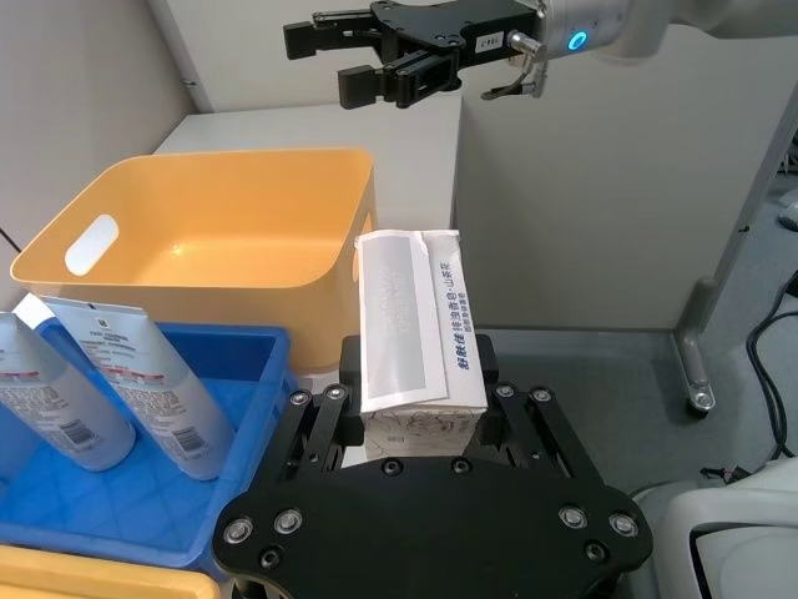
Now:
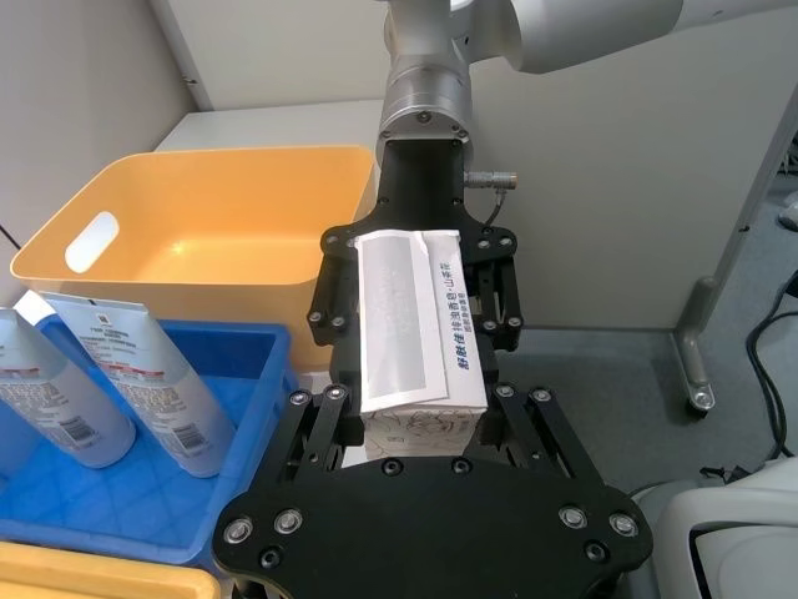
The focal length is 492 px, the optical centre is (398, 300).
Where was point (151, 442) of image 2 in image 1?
[151, 445]
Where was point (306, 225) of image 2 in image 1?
[308, 227]
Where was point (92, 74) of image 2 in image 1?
[92, 76]
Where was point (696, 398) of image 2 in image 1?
[696, 399]
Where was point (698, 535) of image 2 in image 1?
[699, 536]
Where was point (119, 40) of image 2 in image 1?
[118, 42]
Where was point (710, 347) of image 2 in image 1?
[710, 347]
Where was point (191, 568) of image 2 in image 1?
[191, 571]
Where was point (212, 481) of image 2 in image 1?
[212, 483]
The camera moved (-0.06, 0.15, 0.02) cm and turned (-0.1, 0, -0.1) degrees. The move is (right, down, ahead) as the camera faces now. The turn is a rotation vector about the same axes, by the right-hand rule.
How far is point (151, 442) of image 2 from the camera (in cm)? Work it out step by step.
Match in image 1: (151, 445)
Lens distortion: small
With the camera's turn undone = (151, 445) rotated by (0.1, 0, 0.1) degrees = (151, 444)
Disparity in y = 444 − 442 = 2 px, too small to triangulate
Estimated depth ≈ 42.5 cm
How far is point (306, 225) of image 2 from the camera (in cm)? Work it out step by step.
Match in image 1: (308, 227)
Lens distortion: small
With the camera's turn undone = (308, 227) rotated by (0.1, 0, 0.1) degrees = (308, 226)
Disparity in x = 308 − 306 = 2 px, too small to triangulate
Estimated depth ≈ 53.7 cm
